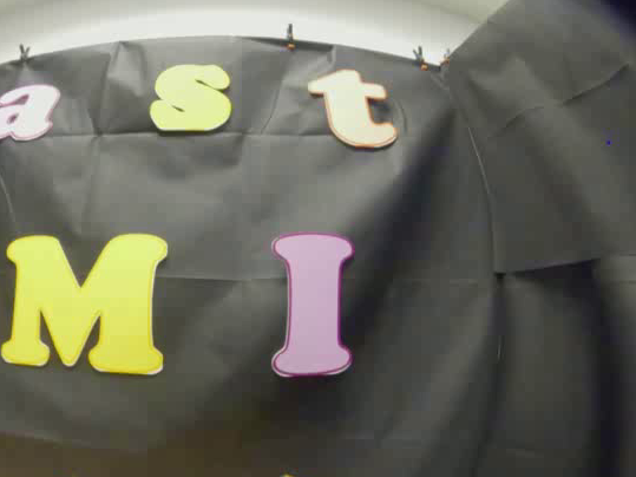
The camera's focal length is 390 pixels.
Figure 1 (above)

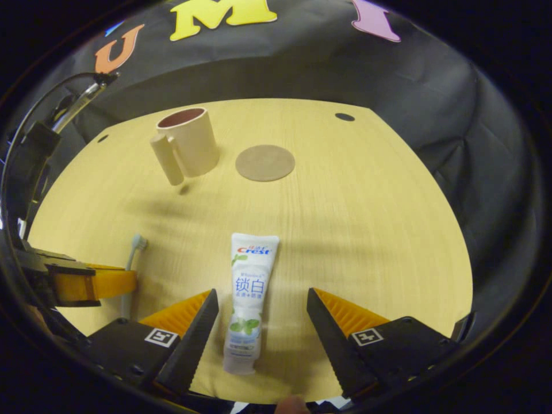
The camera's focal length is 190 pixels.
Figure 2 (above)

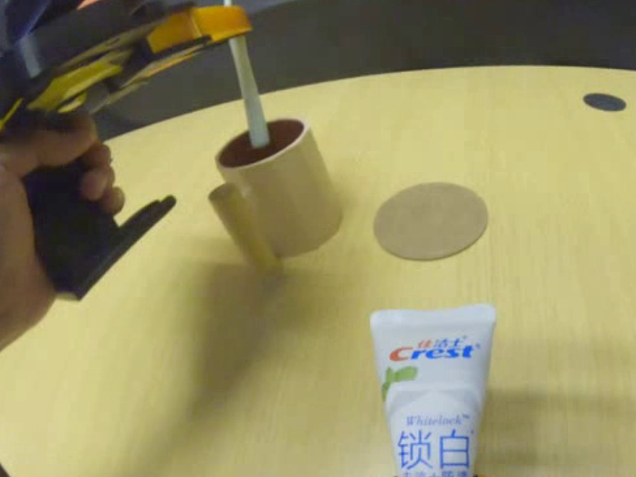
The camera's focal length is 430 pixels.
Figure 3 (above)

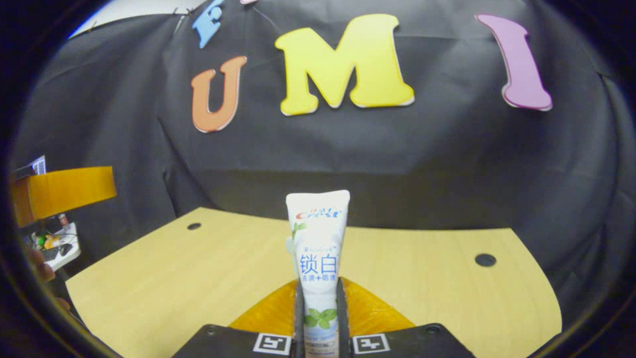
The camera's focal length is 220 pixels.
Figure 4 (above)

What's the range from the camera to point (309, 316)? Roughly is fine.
Around 10 centimeters.

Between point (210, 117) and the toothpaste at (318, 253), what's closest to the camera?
The toothpaste at (318, 253) is in front.

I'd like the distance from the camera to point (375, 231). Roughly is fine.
Close to 50 centimeters.

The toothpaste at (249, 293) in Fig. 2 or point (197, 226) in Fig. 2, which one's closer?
The toothpaste at (249, 293) in Fig. 2 is closer.

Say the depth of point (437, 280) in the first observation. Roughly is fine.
84 centimeters or so.

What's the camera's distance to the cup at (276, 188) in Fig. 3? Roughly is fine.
It's 31 centimeters away.

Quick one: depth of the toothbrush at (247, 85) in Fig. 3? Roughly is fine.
Its depth is about 28 centimeters.

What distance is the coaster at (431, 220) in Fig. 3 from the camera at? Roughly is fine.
It's roughly 33 centimeters from the lens.

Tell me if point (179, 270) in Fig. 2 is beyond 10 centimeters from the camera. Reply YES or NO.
YES

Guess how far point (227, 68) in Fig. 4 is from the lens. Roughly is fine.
60 centimeters from the camera.

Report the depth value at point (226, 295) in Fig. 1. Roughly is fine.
Roughly 71 centimeters.

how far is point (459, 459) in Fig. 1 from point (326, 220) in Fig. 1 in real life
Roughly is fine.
~70 centimeters

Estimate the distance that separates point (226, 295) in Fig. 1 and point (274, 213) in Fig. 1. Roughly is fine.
Straight line: 23 centimeters.

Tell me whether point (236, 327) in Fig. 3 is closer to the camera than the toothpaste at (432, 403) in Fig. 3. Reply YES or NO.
NO

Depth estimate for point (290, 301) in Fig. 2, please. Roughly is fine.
It's 16 centimeters away.

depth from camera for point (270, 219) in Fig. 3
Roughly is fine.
Point (270, 219) in Fig. 3 sits about 33 centimeters away.

